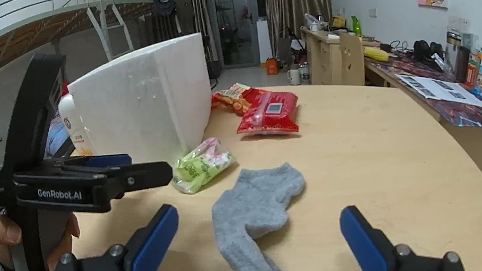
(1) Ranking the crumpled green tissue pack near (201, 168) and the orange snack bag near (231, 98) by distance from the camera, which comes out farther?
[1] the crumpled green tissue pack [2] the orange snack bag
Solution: 2
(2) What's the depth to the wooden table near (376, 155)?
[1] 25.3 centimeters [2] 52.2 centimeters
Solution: 1
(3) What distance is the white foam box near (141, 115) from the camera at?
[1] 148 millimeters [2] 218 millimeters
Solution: 2
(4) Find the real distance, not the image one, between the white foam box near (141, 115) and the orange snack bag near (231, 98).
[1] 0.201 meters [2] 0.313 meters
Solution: 1
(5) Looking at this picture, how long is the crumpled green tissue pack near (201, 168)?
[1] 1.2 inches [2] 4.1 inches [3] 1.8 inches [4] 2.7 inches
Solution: 4
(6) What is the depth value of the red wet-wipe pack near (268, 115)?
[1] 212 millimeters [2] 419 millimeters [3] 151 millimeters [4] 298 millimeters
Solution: 4
